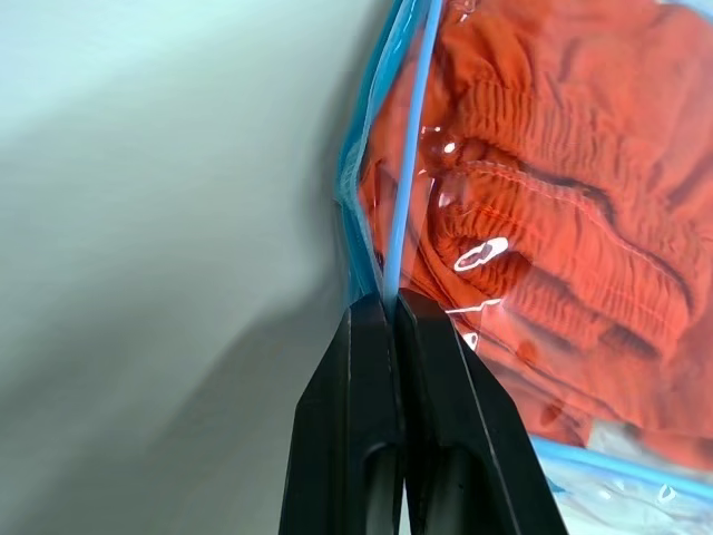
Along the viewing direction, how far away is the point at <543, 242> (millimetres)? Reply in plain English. The point at <543, 242> appears at a camera distance of 116 millimetres.
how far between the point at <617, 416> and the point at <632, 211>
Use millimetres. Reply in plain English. The real-world distance between the point at <617, 416> and the point at <632, 211> is approximately 59 millimetres.
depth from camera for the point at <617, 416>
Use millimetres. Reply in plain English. The range from the camera to the point at <617, 416> is 120 millimetres.
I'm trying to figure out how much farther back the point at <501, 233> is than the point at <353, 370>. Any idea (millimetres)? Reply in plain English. The range offset of the point at <501, 233> beyond the point at <353, 370> is 48 millimetres.
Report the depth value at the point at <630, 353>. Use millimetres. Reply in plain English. The estimated depth of the point at <630, 353> from the camera is 125 millimetres.
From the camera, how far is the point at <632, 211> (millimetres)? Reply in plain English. Measured from the camera, the point at <632, 211> is 130 millimetres away.
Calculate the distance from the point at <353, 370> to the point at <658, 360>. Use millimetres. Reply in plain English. The 3D distance between the point at <353, 370> and the point at <658, 360> comes to 108 millimetres.
